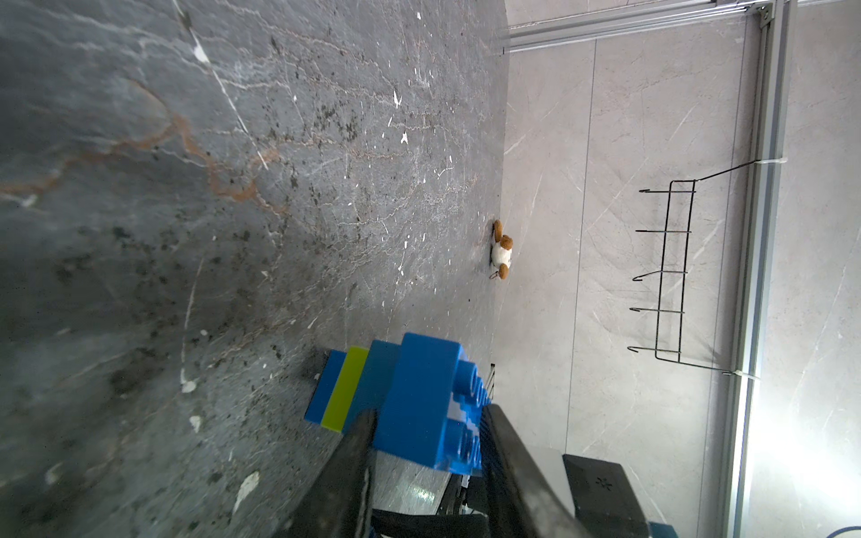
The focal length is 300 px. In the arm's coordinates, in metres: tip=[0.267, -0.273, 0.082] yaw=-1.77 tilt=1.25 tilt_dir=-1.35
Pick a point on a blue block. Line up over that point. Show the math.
Blue block: pixel (414, 401)
Going straight down, the gripper lands at: (429, 427)
Gap right in the image ≈ 0.001 m
Gap up in the image ≈ 0.007 m
Image right, in the arm's axes = (cos(yaw), sin(yaw)) = (cos(-1.77), sin(-1.77)) = (-0.198, -0.980)
Image up, in the arm's axes = (-sin(yaw), cos(yaw)) = (0.980, -0.198)
Move = gap right × image right + gap up × image up = 0.001 × (-0.198, -0.980) + 0.007 × (0.980, -0.198) = (0.007, -0.002) m
Target = tip + move = (0.267, -0.273) + (0.007, -0.002) = (0.274, -0.275) m
Distance to move = √(0.007² + (-0.002)²) = 0.007 m
Lined up before moving (within 0.02 m)? 0.007 < 0.02, so yes
